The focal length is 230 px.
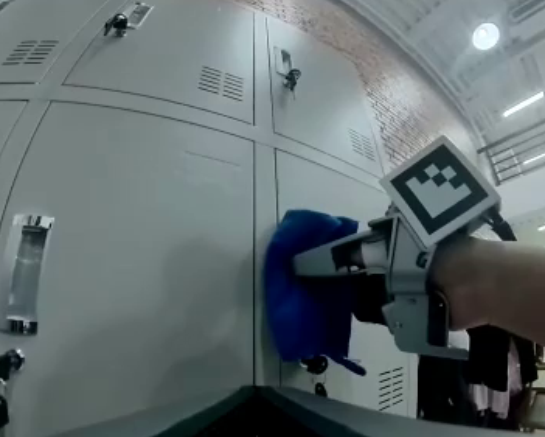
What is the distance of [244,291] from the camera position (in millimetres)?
233

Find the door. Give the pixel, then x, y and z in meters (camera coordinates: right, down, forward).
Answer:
(135, 285), at (-0.124, 0.056, 0.185)

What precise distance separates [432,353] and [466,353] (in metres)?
0.026

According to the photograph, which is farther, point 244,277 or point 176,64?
point 176,64

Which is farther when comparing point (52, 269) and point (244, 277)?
point (244, 277)

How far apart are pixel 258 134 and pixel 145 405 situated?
34.8cm

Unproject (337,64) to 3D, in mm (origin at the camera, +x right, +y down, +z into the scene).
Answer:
(174, -420, 602)

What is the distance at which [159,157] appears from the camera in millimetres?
248

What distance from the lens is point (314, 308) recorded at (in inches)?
8.74

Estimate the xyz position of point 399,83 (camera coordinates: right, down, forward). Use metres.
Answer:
(1.652, -1.842, 2.851)

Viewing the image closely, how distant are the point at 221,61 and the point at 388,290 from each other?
0.415 meters

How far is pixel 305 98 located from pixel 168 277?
39.8 cm

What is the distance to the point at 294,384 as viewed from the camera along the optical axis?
0.706 feet

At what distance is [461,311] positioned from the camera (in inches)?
5.63

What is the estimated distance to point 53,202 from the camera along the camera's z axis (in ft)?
0.577

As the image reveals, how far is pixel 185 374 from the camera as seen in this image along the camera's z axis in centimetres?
17.2

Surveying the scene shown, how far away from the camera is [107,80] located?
257 millimetres

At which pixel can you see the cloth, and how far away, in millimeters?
(306, 288), 231 millimeters

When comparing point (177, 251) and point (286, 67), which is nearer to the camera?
point (177, 251)
